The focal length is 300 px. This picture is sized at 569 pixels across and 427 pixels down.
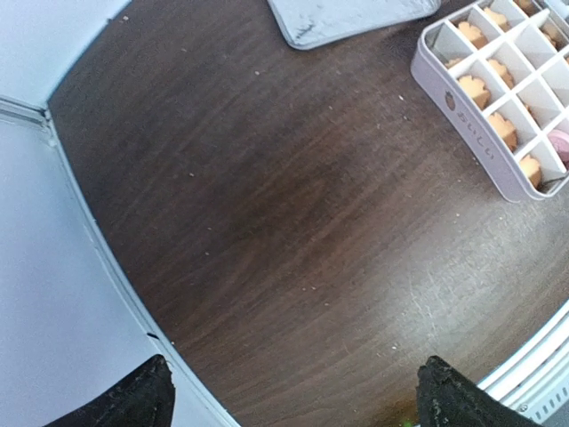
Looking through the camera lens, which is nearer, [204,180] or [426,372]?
[426,372]

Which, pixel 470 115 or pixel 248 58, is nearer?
pixel 470 115

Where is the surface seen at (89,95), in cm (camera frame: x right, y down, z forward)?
(-30.0, -18.7, 34.6)

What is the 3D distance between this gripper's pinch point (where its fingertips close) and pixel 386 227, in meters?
0.202

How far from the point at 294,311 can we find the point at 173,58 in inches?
13.00

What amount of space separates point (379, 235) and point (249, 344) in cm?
17.3

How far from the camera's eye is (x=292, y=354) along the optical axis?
0.937 feet

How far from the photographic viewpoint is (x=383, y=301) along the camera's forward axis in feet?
0.883

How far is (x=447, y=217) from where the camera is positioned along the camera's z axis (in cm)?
25.8

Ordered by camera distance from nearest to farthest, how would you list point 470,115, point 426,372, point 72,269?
point 426,372 → point 470,115 → point 72,269

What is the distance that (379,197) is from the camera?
271 mm

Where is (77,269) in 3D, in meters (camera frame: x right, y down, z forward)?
(-0.265, 0.059, 0.303)

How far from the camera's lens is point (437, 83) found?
0.226 meters

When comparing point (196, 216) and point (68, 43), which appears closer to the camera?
point (196, 216)

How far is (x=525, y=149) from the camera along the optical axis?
197mm

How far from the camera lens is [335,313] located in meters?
0.278

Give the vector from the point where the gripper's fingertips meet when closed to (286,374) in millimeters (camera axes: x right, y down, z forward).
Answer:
(-7, 107, 194)

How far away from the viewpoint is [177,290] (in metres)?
0.311

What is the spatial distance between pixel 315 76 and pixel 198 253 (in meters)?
0.220

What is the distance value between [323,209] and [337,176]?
3.4cm

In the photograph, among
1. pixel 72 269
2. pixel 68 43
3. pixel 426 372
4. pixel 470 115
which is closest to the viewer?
pixel 426 372

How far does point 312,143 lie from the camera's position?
283mm

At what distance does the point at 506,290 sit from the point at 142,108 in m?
0.461

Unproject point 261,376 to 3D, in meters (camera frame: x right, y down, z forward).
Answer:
(-0.033, 0.165, 0.292)

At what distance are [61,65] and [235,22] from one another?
1.095 ft

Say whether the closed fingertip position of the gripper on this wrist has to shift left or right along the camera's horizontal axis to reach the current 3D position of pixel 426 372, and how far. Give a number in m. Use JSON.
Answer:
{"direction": "right", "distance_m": 0.045}

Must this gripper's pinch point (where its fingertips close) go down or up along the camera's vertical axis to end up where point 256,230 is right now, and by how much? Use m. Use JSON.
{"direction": "up", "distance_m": 0.045}
